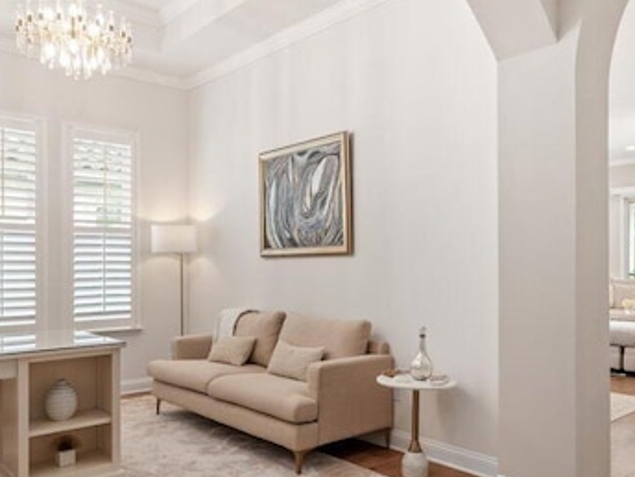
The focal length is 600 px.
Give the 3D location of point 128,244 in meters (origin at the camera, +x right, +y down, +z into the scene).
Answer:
(-1.79, 0.07, 5.89)

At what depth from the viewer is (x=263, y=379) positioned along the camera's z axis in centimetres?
392

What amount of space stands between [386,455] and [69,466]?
6.02 feet

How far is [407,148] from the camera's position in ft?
12.8

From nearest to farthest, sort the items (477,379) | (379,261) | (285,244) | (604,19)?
(604,19)
(477,379)
(379,261)
(285,244)

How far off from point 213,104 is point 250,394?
323 centimetres

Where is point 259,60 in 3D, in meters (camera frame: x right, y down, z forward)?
(-0.49, -1.54, 5.31)

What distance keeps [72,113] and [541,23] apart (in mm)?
4327

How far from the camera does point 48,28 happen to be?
3672 millimetres

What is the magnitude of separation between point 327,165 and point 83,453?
98.0 inches

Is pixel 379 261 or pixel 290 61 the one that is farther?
pixel 290 61

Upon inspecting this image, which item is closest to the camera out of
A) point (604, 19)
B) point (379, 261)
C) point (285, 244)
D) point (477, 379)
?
point (604, 19)

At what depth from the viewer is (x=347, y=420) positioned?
3587 millimetres

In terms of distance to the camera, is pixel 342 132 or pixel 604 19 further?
pixel 342 132

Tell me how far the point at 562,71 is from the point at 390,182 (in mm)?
1506

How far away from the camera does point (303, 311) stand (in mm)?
4761

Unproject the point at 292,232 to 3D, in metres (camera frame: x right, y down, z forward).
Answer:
(-0.19, -0.05, 4.85)

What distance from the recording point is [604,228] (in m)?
2.83

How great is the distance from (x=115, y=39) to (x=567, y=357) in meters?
3.17

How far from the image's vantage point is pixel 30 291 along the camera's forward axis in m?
5.31

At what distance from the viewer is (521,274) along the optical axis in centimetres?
289

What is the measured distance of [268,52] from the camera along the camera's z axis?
518cm
